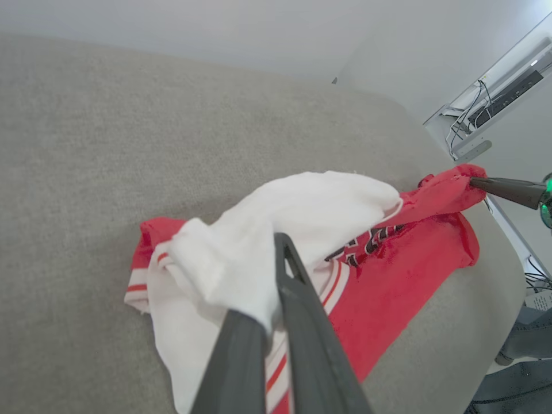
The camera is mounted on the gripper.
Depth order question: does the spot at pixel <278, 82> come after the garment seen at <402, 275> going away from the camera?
yes

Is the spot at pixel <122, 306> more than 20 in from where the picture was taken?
no

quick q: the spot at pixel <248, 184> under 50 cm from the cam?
yes

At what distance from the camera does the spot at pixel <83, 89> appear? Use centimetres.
about 25.0 cm

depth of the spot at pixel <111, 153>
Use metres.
about 0.224 m

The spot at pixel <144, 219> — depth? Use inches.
about 8.1 in

